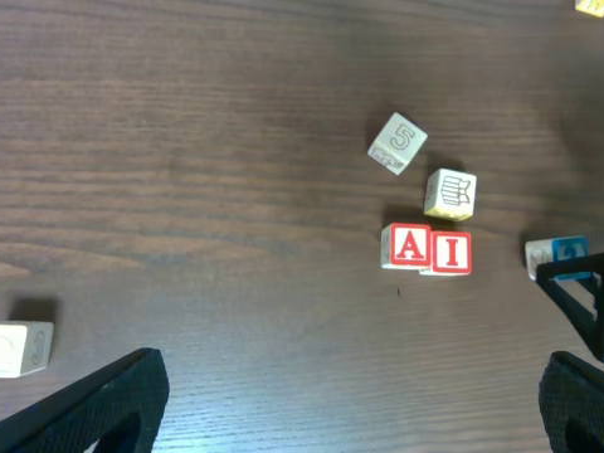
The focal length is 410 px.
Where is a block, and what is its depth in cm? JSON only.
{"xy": [8, 352], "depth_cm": 23.9}
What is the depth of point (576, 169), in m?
0.355
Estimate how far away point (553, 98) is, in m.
0.362
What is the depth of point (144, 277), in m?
0.285
